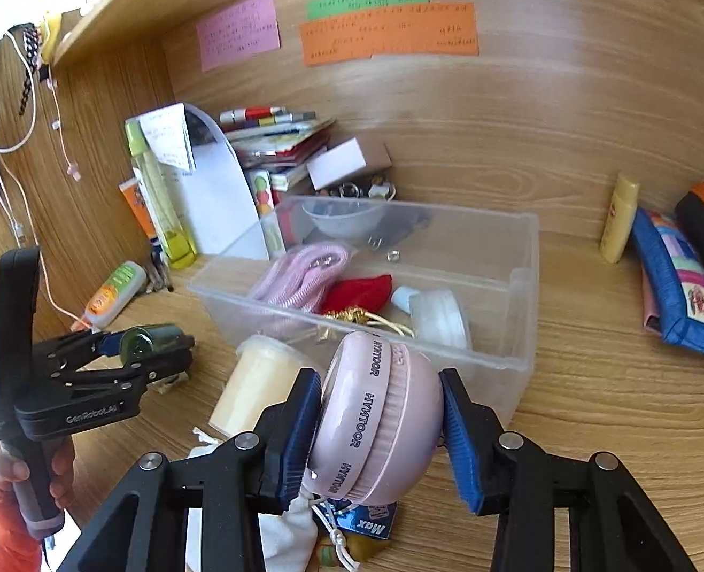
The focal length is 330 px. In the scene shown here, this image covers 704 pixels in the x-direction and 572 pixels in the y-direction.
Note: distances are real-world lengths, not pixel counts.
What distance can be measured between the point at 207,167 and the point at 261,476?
36.0cm

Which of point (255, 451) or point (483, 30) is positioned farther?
point (483, 30)

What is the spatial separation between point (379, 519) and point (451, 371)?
0.11 m

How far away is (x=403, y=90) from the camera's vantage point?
325mm

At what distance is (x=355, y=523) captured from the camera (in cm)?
14.8

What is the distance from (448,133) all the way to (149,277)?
0.43m

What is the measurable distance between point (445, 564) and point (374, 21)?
1.556ft

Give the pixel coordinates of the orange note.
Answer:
(389,33)

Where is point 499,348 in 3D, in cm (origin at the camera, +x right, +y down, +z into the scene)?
(11.6, 4.9, 23.9)

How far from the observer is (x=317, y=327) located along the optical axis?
196 mm

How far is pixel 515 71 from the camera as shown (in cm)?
26.0

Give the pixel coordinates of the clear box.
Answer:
[520,284]

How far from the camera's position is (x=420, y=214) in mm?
291

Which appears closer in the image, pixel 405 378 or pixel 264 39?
pixel 405 378

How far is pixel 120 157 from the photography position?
14.80 inches

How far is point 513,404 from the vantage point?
0.16 metres

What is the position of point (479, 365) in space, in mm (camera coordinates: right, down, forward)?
(63, 40, 153)

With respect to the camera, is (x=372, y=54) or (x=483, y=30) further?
(x=372, y=54)

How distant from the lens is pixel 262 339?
0.662 feet

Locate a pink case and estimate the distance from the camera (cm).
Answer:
(376, 418), 8.4 cm
